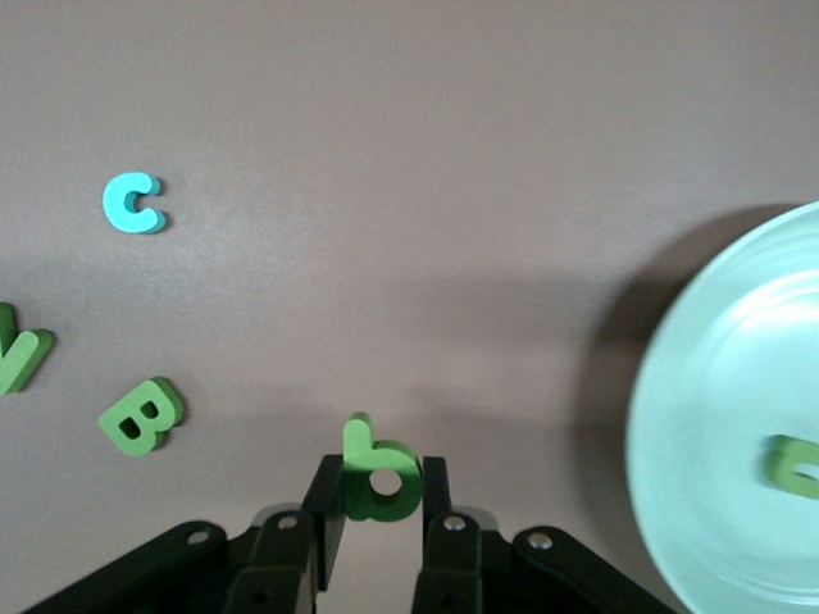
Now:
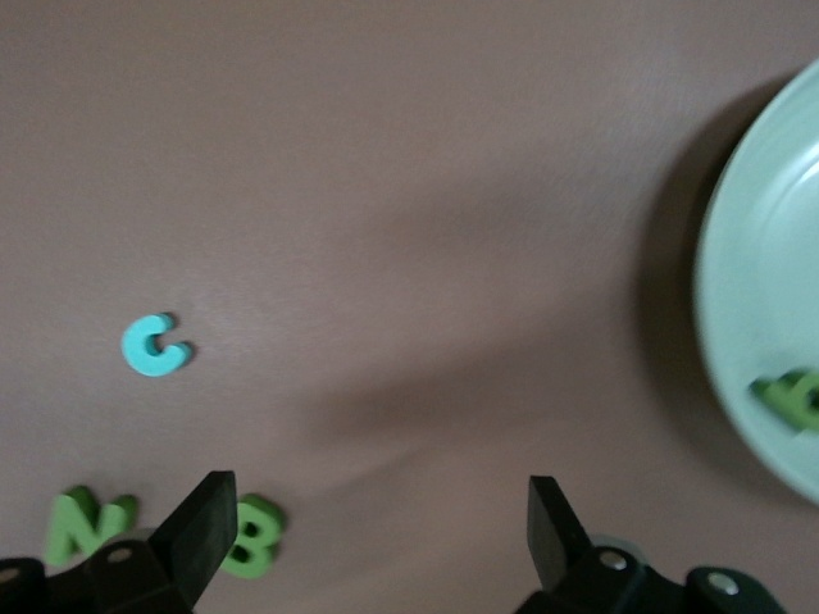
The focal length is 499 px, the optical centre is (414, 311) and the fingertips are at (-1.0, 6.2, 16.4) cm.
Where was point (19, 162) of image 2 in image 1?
out of view
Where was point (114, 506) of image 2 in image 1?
[33, 336]
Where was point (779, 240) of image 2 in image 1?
[715, 384]
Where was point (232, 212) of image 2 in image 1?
[258, 113]
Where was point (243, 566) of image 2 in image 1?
[127, 440]
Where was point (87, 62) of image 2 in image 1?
out of view
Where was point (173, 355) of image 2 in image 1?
[148, 219]
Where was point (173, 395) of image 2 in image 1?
[132, 256]
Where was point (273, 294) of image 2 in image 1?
[263, 203]
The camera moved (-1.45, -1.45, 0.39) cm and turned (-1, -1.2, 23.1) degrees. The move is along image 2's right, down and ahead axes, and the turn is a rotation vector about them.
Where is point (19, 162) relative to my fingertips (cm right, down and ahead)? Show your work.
In image 1: out of view, so can't triangulate
Estimated depth ≈ 20.1 cm
Right of the camera ≈ -16.1 cm
Down from the camera ≈ -6.1 cm
Offset = (right, down, depth) - fingertips = (-16.1, -6.1, 20.1) - (-1.0, 6.2, 16.4) = (-15.1, -12.3, 3.7) cm
If I closed now, would that point be between the fingertips? no
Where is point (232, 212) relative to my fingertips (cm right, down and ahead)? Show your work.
In image 1: (258, 113)
Lens distortion: small
Without the rotation = (258, 113) rotated by (1, 1.2, -23.1) degrees = (202, 180)
Shift in y = 180 - 212 = -32 px
Pixels from centre = 180 - 311 = -131 px
Depth = (focal length × move down - pixels from centre × move ahead) / shift = (499 × (-1.45) - (-131) × 0.39) / (-32) = (-723.55 - (-51.09)) / (-32) = -672.46 / (-32) = 21.0 cm
Right of the camera = (x - centre x) × depth / focal length = (232 - 414) × 21.0 / 499 = -7.7 cm
Down from the camera = (y - centre y) × depth / focal length = (212 - 311) × 21.0 / 499 = -4.2 cm
Offset = (right, down, depth) - fingertips = (-7.7, -4.2, 21.0) - (-1.0, 6.2, 16.4) = (-6.7, -10.4, 4.6) cm
If I closed now, would that point be between the fingertips? no
